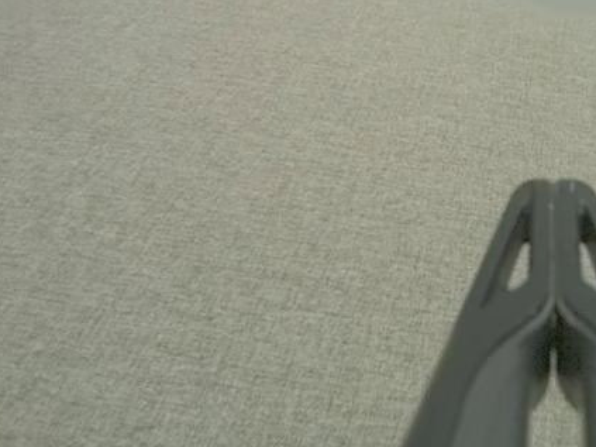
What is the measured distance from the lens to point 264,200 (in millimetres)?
268

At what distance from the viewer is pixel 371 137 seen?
0.29m

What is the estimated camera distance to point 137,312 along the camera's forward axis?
236 mm

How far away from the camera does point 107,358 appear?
22.6 cm

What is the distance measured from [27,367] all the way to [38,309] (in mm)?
20

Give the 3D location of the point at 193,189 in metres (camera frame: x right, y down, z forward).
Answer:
(-0.035, -0.013, 0.274)

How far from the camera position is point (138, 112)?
312 millimetres

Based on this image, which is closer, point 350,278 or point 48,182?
point 350,278

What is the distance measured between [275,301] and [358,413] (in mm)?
48

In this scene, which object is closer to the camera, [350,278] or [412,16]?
[350,278]

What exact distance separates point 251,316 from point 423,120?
0.12 metres

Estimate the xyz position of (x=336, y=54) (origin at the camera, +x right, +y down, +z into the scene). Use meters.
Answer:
(0.018, -0.083, 0.346)

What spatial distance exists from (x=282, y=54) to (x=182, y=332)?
0.543ft

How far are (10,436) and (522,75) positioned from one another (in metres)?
0.25

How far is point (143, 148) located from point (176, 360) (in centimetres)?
10.1

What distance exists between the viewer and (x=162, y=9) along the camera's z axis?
1.275ft

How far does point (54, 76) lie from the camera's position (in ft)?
1.10

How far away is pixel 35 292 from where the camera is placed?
0.24m

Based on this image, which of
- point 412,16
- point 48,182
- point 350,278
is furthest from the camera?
point 412,16

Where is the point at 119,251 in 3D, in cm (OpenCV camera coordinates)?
(-5.5, 0.8, 25.5)

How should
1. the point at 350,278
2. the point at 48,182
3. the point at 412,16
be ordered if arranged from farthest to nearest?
the point at 412,16 > the point at 48,182 > the point at 350,278

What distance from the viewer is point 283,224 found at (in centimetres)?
25.7
